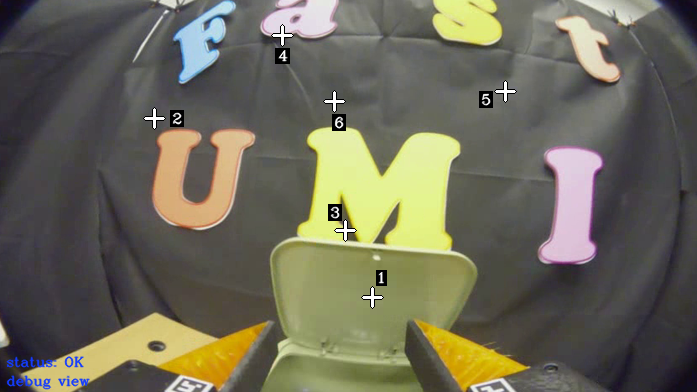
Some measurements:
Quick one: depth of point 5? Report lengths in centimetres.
51
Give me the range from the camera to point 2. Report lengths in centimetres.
63
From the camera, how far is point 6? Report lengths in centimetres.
61
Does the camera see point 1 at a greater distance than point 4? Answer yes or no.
No.
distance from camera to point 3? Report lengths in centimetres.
59
